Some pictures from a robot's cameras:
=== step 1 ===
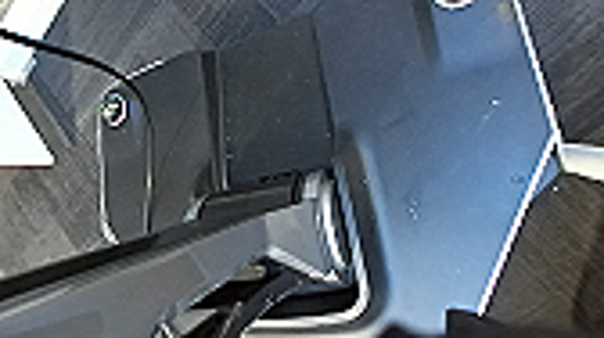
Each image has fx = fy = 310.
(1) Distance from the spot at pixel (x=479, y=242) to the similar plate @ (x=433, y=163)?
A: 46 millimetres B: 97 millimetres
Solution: B: 97 millimetres
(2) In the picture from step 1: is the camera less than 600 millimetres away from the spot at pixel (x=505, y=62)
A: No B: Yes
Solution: B: Yes
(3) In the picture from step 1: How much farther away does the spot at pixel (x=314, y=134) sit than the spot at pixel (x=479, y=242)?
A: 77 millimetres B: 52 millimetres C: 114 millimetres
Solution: C: 114 millimetres
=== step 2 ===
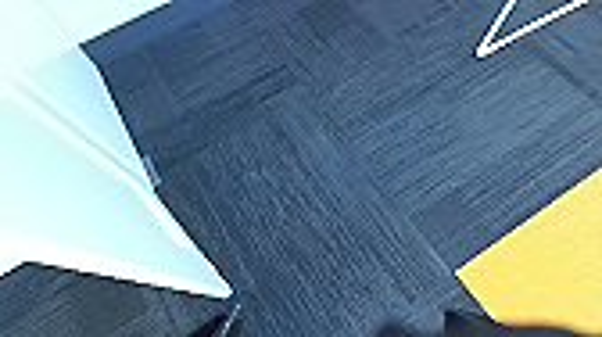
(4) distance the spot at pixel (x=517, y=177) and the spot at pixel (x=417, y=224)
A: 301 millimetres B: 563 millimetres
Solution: A: 301 millimetres
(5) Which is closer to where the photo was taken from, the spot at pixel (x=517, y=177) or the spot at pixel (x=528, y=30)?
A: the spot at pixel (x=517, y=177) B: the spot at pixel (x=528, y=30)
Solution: A: the spot at pixel (x=517, y=177)
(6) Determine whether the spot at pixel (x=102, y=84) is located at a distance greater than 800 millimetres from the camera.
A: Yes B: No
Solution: A: Yes
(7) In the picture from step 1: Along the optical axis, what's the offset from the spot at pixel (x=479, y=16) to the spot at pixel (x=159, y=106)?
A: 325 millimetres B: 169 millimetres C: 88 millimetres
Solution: B: 169 millimetres
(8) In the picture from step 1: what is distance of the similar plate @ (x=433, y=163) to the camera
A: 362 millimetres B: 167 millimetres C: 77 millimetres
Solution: A: 362 millimetres
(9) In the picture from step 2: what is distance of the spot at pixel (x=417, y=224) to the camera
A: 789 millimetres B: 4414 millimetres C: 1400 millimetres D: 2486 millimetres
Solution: A: 789 millimetres
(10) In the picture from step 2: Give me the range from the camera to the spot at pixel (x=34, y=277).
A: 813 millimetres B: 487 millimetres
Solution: A: 813 millimetres
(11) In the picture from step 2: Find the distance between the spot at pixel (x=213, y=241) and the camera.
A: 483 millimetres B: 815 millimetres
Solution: B: 815 millimetres
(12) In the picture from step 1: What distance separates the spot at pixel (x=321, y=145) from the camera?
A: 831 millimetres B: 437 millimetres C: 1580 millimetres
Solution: B: 437 millimetres
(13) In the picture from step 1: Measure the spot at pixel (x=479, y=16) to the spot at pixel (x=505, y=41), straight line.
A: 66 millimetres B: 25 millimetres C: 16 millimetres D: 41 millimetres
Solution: D: 41 millimetres
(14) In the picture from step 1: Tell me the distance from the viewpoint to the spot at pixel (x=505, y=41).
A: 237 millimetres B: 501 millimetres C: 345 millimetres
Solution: C: 345 millimetres
